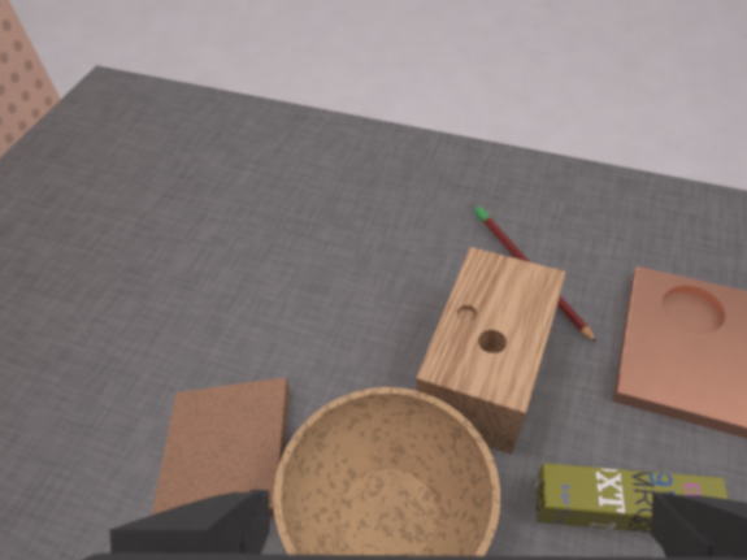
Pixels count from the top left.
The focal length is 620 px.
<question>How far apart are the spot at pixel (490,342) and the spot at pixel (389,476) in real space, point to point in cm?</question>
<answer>10 cm.</answer>
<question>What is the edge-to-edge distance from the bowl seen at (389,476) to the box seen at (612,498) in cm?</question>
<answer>3 cm.</answer>
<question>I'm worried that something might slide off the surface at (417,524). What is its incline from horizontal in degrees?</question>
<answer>0°.</answer>
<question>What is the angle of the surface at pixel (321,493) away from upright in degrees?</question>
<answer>40°.</answer>
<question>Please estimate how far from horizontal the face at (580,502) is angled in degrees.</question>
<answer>2°.</answer>
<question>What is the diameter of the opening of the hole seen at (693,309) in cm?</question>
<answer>4 cm.</answer>
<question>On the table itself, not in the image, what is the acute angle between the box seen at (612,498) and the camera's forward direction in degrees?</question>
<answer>81°.</answer>
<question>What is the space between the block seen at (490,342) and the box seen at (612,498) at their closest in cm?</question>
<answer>2 cm.</answer>
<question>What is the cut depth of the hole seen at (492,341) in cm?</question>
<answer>2 cm.</answer>
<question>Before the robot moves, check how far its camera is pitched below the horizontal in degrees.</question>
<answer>51°.</answer>
